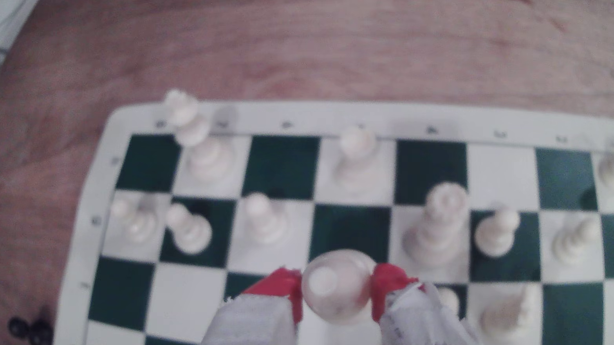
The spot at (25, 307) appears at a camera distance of 22 centimetres.
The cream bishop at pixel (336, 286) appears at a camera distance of 11 centimetres.
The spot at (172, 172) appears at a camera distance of 25 centimetres.
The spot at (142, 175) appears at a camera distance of 25 centimetres.
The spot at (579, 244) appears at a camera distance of 19 centimetres.
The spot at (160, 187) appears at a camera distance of 25 centimetres.
